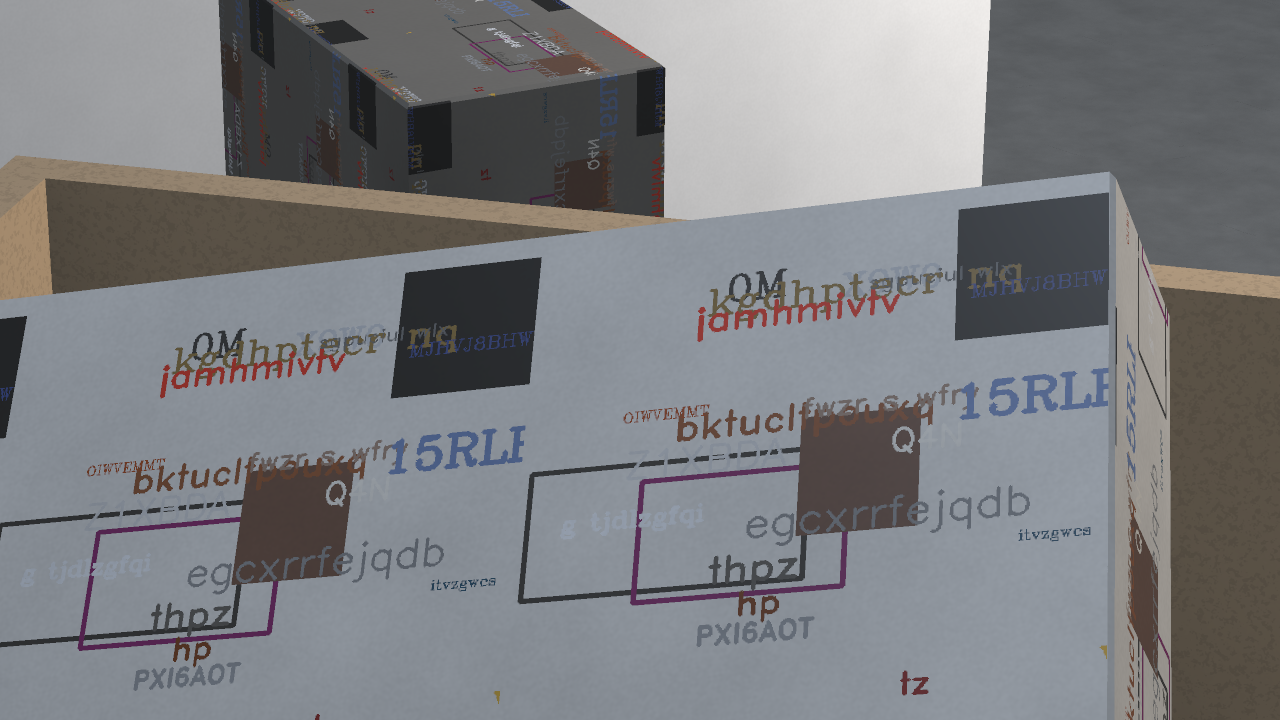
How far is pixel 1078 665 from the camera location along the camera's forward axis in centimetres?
47.8

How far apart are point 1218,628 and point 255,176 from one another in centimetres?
24.8

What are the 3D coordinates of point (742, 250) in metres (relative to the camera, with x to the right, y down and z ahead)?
(0.015, -0.016, 0.528)

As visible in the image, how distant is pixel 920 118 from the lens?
40.26 inches

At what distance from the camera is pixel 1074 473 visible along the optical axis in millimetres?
492

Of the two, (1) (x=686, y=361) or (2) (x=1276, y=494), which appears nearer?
(1) (x=686, y=361)

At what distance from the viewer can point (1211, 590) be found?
2.200 feet

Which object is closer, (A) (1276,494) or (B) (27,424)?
(B) (27,424)

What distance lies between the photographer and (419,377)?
1.757 feet

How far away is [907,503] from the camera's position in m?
0.498

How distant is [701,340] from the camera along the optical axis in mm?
523

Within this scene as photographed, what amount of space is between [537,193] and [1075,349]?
0.246 m

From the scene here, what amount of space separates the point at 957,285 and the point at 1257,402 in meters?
0.157

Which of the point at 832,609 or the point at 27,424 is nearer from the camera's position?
the point at 832,609

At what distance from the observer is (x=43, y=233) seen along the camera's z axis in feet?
2.290

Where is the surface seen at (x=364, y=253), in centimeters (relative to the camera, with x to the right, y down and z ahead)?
(-5.3, -2.0, 68.6)

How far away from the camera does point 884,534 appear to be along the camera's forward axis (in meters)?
0.497

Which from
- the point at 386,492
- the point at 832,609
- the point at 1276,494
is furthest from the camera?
the point at 1276,494

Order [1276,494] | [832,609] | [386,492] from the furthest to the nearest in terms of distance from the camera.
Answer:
[1276,494], [386,492], [832,609]

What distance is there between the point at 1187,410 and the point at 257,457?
198mm

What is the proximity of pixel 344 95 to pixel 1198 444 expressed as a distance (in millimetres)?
195

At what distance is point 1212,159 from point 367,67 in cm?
261.5

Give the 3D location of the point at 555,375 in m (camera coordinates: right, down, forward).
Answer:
(-0.012, 0.002, 0.528)
